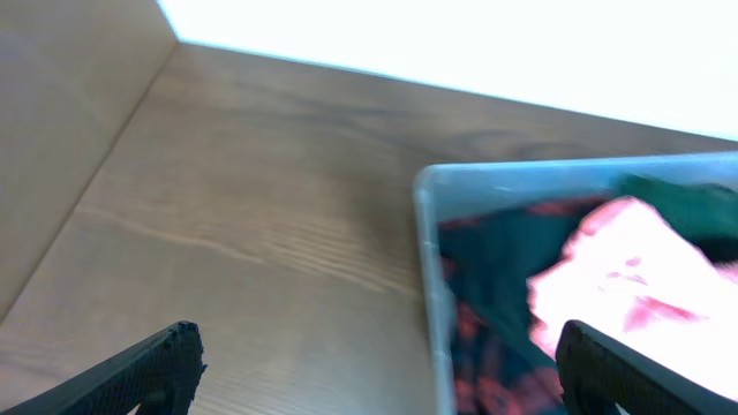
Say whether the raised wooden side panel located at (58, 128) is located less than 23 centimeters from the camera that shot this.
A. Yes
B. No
B.
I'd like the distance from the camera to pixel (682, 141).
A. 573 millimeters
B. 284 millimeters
A.
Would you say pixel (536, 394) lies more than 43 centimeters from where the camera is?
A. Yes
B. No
B.
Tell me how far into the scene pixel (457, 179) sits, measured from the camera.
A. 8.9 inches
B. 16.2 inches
B.
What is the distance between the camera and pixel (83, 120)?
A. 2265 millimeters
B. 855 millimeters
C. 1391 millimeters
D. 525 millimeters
D.
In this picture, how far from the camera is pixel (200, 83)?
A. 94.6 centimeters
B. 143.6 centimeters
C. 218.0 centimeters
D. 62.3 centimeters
D.
